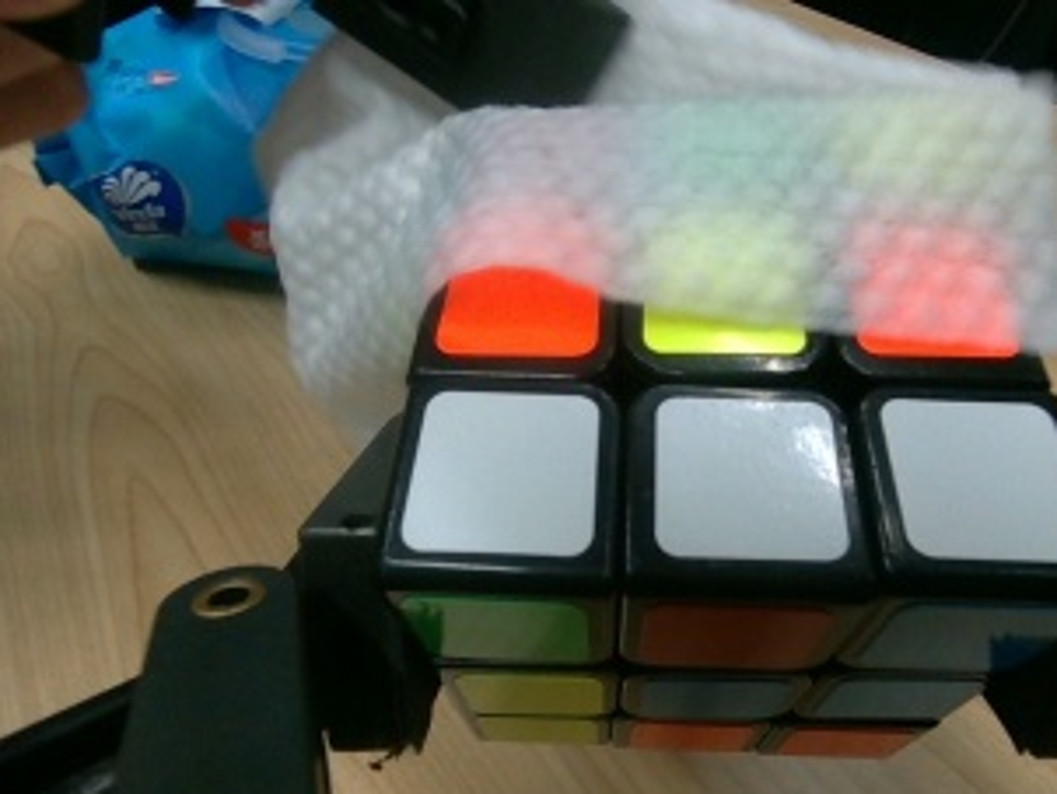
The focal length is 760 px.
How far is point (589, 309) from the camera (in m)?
0.075
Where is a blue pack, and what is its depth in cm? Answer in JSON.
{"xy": [190, 78], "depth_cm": 24.7}
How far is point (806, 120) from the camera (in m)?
0.092
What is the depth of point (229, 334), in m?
0.256
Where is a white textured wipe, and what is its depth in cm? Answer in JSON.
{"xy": [789, 180], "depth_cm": 9.1}
